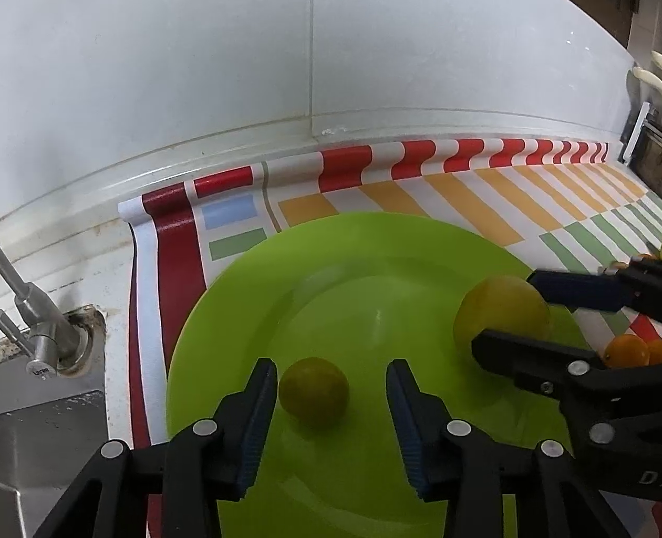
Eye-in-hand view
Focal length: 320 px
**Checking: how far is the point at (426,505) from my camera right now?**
0.103 m

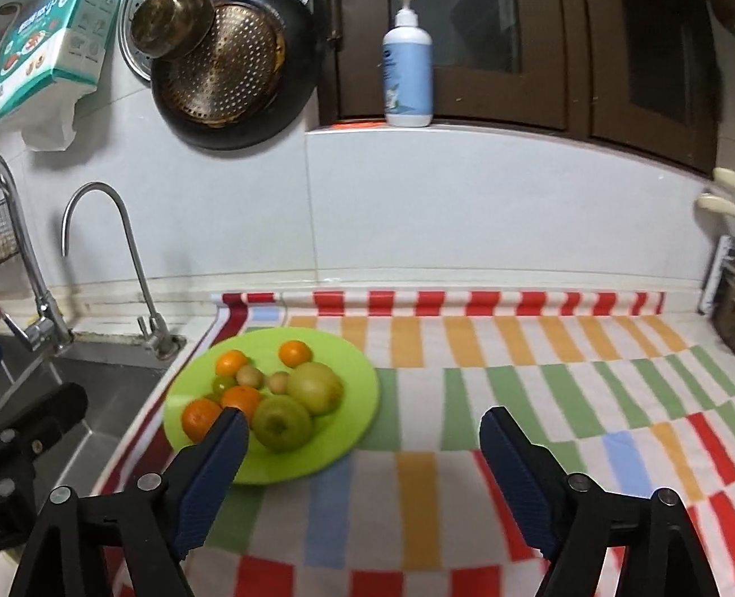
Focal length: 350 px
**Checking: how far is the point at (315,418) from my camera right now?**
0.311 m

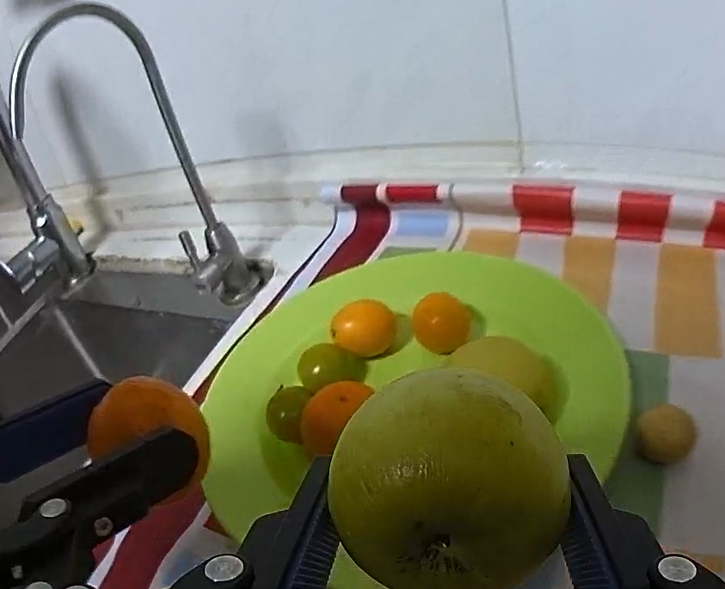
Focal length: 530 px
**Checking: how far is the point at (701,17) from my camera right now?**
0.241 m

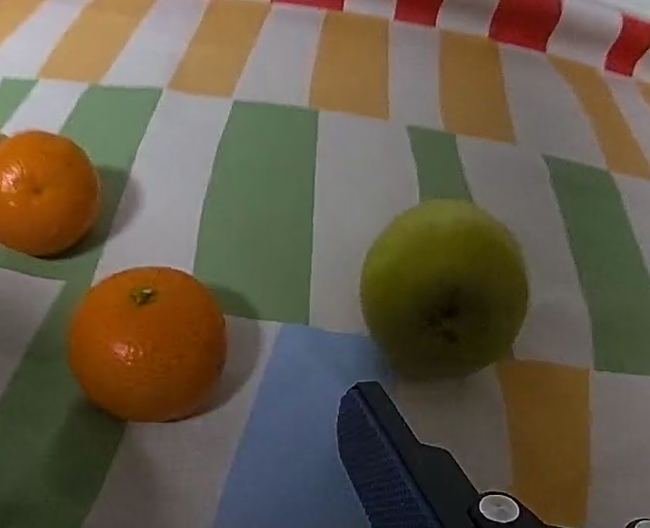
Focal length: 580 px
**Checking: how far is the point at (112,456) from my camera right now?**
0.141 m

